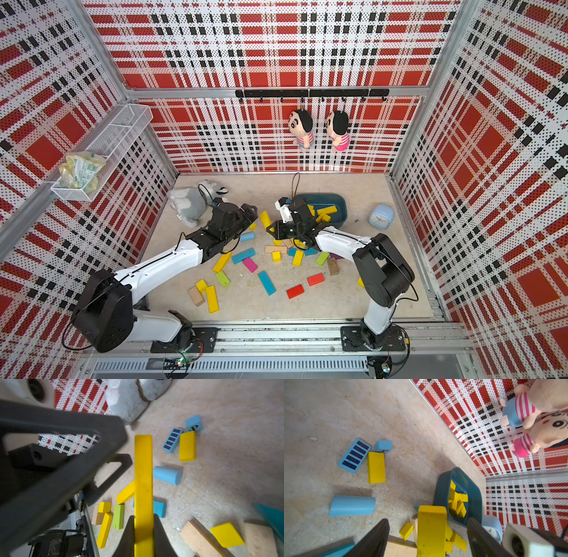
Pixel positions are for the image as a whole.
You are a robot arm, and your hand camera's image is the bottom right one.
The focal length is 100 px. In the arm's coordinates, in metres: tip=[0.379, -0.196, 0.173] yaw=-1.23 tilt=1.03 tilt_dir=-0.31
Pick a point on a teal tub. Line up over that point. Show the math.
Teal tub: pixel (442, 487)
Spot straight below the gripper: (427, 523)
Offset right in the image ≈ 0.185 m
Offset up in the image ≈ 0.052 m
Image right, in the arm's axes = (cos(yaw), sin(yaw)) = (cos(-1.23), sin(-1.23)) = (0.334, -0.942)
Image up, in the arm's axes = (-sin(yaw), cos(yaw)) = (0.942, 0.334)
Move = offset right · image right + offset up · image up = 0.185 · (0.334, -0.942) + 0.052 · (0.942, 0.334) = (0.111, -0.157) m
New position = tip + move = (0.379, -0.196) + (0.111, -0.157) = (0.490, -0.353) m
Distance to move = √(0.111² + (-0.157)²) = 0.192 m
Lined up already (within 0.02 m)? 0.192 ≥ 0.02, so no
